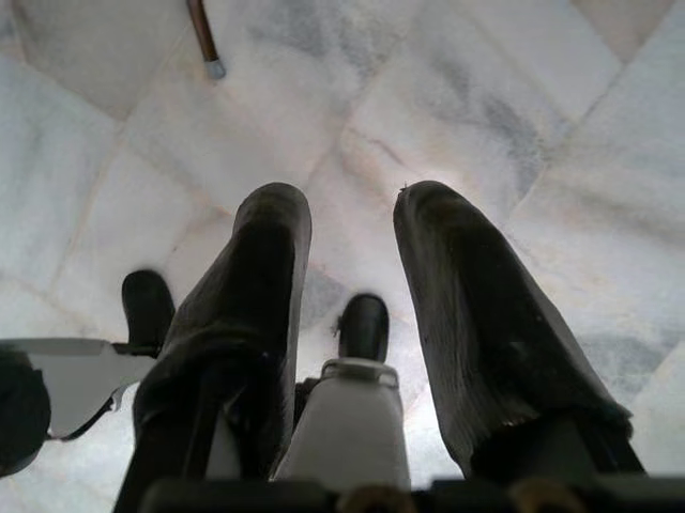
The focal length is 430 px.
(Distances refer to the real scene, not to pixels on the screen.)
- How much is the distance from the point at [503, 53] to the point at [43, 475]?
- around 96.0 cm
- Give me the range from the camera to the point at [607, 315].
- around 64.8 cm
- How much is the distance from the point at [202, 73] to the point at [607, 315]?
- around 71.7 cm
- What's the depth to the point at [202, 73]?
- around 63.4 cm
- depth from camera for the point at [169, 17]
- around 64.6 cm
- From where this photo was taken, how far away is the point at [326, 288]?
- around 64.2 cm
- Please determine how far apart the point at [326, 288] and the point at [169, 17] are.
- around 47.6 cm
